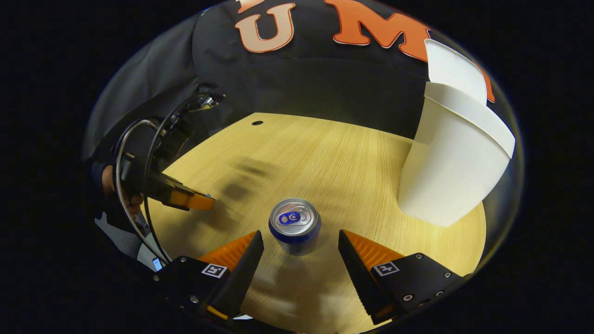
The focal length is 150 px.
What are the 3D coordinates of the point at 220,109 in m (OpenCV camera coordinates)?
(-0.413, -0.377, 0.647)

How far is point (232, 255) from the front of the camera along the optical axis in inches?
3.68

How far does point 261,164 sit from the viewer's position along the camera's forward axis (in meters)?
0.388

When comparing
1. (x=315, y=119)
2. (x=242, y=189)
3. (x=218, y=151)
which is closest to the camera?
(x=242, y=189)

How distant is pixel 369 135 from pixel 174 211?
0.665 m

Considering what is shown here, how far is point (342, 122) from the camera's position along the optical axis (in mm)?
560

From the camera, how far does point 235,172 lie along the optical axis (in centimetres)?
36.6

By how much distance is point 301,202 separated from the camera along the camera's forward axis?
6.28 inches

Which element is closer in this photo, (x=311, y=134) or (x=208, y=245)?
(x=208, y=245)

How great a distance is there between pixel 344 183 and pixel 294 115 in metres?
0.466

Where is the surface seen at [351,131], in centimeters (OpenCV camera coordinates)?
(19.6, -16.5, 50.2)

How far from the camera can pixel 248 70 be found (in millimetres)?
492

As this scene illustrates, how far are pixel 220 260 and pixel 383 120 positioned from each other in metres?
0.606

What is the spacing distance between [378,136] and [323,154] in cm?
25.2

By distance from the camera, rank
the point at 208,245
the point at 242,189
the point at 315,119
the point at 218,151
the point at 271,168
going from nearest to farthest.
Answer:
1. the point at 208,245
2. the point at 242,189
3. the point at 271,168
4. the point at 218,151
5. the point at 315,119

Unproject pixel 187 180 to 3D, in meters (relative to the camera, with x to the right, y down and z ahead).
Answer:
(-0.323, 0.030, 0.347)

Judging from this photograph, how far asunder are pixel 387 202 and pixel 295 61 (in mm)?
571

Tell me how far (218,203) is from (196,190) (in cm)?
9.7

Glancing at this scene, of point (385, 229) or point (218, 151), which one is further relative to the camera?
point (218, 151)

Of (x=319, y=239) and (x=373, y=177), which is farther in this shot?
(x=373, y=177)

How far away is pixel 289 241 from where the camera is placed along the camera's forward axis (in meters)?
0.137

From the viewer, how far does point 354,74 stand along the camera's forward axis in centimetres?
35.3

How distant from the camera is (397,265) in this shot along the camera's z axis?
6.1 cm
